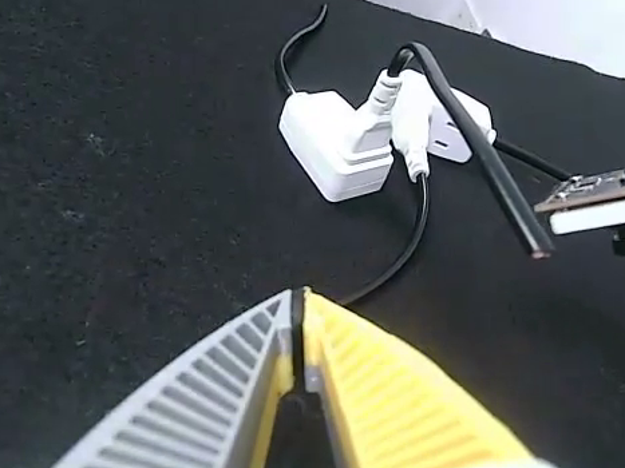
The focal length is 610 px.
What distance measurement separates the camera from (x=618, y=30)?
1.057 meters

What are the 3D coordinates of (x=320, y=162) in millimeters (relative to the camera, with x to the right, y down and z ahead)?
(3, -29, 242)

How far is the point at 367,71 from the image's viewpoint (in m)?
0.329

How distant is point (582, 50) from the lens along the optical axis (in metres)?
1.144

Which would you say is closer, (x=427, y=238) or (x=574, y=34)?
(x=427, y=238)

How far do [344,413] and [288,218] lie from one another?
136mm

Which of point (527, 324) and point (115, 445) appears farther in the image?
point (527, 324)

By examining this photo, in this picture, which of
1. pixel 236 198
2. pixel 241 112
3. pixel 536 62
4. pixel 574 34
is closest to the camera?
pixel 236 198

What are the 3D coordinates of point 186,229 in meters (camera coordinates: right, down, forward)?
(-0.044, -0.002, 0.213)

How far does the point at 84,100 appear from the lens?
0.789 ft

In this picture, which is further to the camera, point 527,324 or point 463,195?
point 463,195

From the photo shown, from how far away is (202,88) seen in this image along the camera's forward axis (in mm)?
270

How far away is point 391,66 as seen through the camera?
0.213 meters

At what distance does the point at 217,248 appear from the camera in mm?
212

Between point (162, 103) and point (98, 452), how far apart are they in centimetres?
18.7

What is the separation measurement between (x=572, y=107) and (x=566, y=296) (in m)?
0.179

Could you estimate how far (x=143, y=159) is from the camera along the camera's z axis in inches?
9.04

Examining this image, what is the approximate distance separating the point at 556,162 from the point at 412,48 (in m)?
0.170

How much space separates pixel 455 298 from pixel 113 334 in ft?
0.411

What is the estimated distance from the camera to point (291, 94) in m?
0.281

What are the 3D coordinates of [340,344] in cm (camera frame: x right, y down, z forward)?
(0.6, 2.2, 12.4)

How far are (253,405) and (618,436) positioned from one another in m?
0.165

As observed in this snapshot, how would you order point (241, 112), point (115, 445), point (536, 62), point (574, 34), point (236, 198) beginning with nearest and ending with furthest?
point (115, 445), point (236, 198), point (241, 112), point (536, 62), point (574, 34)
